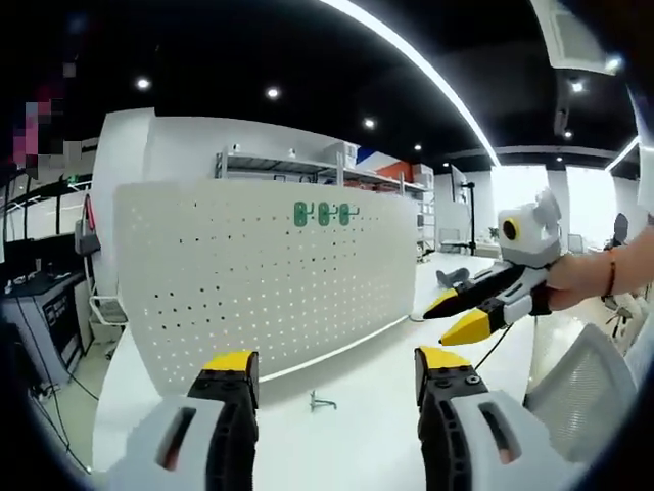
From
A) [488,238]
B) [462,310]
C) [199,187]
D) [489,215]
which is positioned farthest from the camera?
[489,215]

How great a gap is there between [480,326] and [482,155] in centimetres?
574.9

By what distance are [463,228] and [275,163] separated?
434.1 centimetres

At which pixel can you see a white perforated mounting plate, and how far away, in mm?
[255,276], 338 mm

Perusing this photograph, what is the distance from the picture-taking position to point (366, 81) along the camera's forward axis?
2.145 meters

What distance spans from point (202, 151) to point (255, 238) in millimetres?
2646

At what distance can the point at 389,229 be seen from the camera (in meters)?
0.539

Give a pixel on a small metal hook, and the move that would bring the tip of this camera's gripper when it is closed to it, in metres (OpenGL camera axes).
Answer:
[323,402], offset (-0.013, -0.209, -0.180)

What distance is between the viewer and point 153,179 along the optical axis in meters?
1.786

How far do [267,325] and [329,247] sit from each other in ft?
0.627

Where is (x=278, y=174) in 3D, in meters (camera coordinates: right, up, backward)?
(-0.761, 1.078, -2.855)

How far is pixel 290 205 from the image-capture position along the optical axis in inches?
14.35

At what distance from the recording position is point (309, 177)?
10.487 ft

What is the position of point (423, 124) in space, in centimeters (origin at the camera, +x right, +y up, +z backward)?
(166.2, 230.3, -319.3)

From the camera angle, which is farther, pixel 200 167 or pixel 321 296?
pixel 200 167

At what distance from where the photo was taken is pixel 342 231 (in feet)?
1.451

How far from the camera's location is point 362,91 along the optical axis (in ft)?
7.766

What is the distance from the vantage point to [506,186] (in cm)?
398.4

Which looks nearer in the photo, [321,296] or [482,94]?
[321,296]
